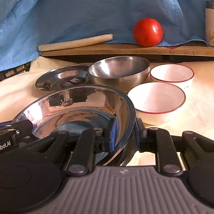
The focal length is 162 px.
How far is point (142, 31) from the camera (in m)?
0.355
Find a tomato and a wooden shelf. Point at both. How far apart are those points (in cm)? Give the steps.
Tomato: pixel (147, 32), depth ≈ 35.2 cm
Wooden shelf: pixel (188, 50), depth ≈ 33.5 cm
Difference across the image ≈ 9.8 cm
Depth difference = 35.2 - 33.5 = 1.7 cm
Total distance = √(difference across the image² + depth difference²) = √(9.8² + 1.7²) = 9.9 cm
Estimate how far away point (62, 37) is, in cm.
46.6
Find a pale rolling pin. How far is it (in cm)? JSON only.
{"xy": [77, 44], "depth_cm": 43.8}
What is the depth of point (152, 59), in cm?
40.0
